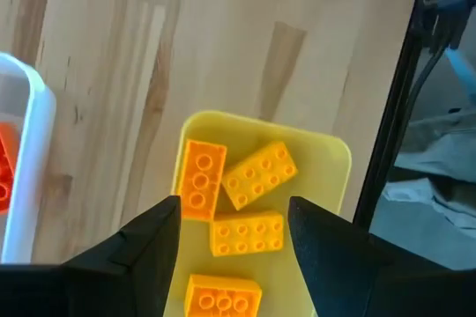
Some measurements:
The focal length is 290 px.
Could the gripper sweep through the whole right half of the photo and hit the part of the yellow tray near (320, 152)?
Yes

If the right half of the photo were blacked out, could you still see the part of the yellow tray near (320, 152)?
No

